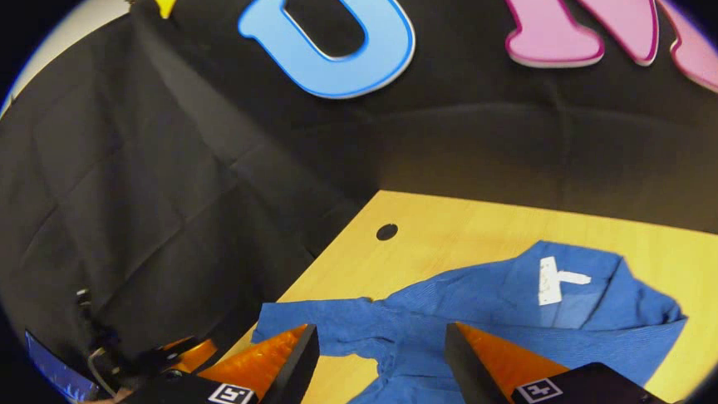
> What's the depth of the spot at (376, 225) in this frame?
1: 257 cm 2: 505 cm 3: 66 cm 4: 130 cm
3: 66 cm
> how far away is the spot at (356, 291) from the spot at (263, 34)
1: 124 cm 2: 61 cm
2: 61 cm
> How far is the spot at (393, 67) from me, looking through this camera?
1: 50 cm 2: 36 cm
2: 36 cm
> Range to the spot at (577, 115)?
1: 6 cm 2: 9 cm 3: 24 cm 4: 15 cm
3: 24 cm
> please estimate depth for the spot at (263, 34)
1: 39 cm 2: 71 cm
1: 39 cm
